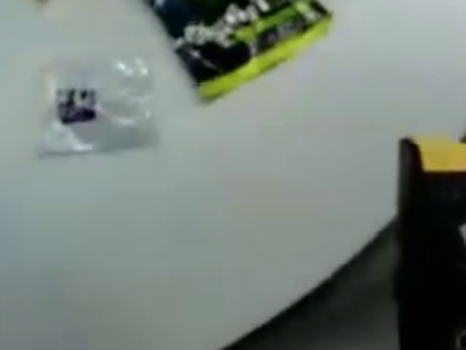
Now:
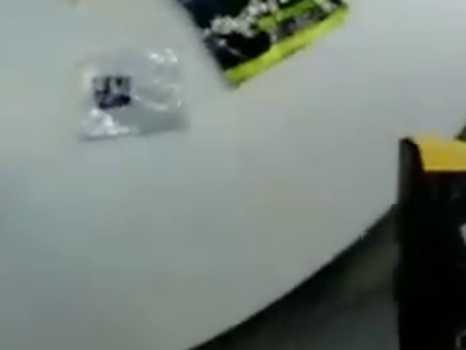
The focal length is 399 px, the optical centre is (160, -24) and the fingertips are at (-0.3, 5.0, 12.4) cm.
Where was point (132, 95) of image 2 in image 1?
[97, 110]
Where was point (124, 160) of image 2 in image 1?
[92, 175]
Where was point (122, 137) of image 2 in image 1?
[86, 154]
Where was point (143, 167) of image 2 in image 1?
[114, 182]
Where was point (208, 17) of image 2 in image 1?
[181, 25]
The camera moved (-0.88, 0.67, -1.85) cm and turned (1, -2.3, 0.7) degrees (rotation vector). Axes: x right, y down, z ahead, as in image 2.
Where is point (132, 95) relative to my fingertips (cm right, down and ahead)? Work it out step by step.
Same point in image 1: (97, 110)
Lens distortion: small
Corrected for the turn = (97, 110) rotated by (-1, 2.3, -0.7) degrees = (115, 118)
Parallax in y = 118 − 95 = 23 px
Pixels from centre = 118 − (-24) = 142 px
Depth = (focal length × move down − pixels from centre × move ahead) / parallax = (399 × 0.67 − 142 × (-1.85)) / 23 = (267.33 − (-262.7)) / 23 = 530.03 / 23 = 23.0 cm
Right of the camera ≈ -1.7 cm
Down from the camera ≈ 7.1 cm
Offset = (right, down, depth) − fingertips = (-1.7, 7.1, 23.0) − (-0.3, 5.0, 12.4) = (-1.4, 2.1, 10.6) cm
Is that point where the fingertips would close? no
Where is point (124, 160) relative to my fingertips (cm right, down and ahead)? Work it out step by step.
Same point in image 1: (92, 175)
Lens distortion: too large to triangulate
Depth by eye ≈ 20.8 cm
Right of the camera ≈ -2.0 cm
Down from the camera ≈ 10.4 cm
Offset = (right, down, depth) − fingertips = (-2.0, 10.4, 20.8) − (-0.3, 5.0, 12.4) = (-1.7, 5.4, 8.4) cm
Is that point where the fingertips would close? no
